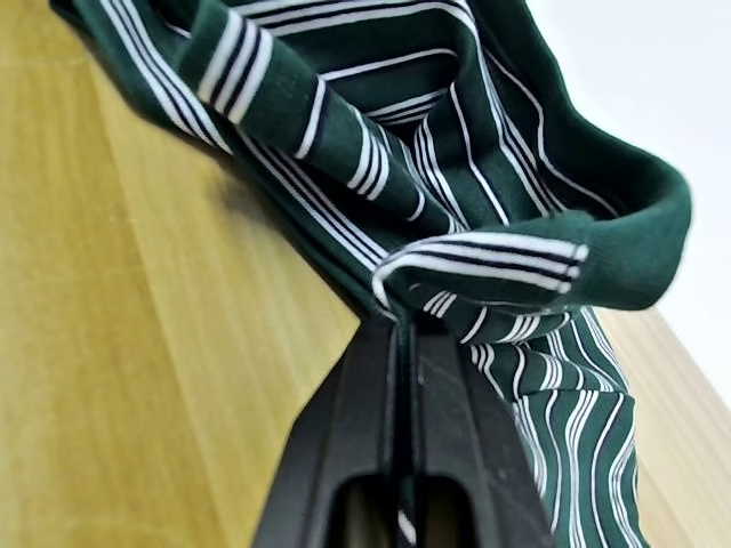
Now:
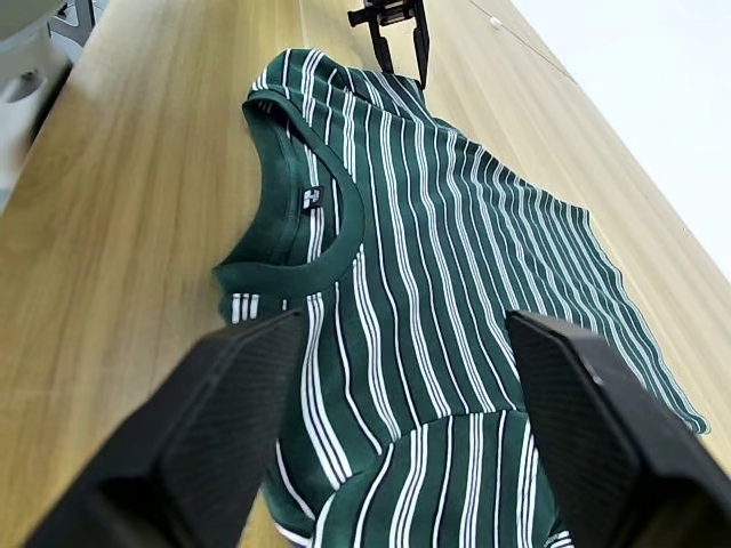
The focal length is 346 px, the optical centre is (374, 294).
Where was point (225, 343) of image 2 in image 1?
on the gripper
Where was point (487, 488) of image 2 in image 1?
out of view
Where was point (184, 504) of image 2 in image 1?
on the gripper
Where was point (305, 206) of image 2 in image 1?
out of view
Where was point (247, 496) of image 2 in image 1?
on the gripper
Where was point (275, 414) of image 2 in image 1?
on the gripper
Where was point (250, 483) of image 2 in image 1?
on the gripper
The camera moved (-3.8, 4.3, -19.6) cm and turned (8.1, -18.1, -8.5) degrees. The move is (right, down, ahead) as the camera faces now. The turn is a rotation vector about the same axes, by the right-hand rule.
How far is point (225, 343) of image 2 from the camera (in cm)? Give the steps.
Match in image 1: it moves with the camera, so can't triangulate
Depth ≈ 6.9 cm
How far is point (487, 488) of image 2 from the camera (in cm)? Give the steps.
Match in image 1: out of view, so can't triangulate
Depth ≈ 18.1 cm
